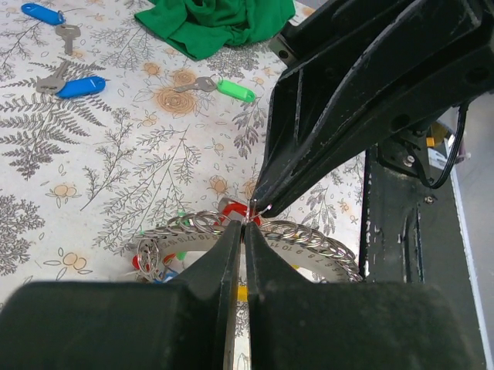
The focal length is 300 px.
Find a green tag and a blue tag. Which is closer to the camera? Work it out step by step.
Green tag: at (227, 88), depth ≈ 36.1 cm
Blue tag: at (89, 85), depth ≈ 30.4 cm
Compare the depths: 30.4 < 36.1
Closer to the camera: blue tag
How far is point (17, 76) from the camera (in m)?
0.290
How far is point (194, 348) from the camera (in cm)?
4.4
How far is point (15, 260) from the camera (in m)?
0.207
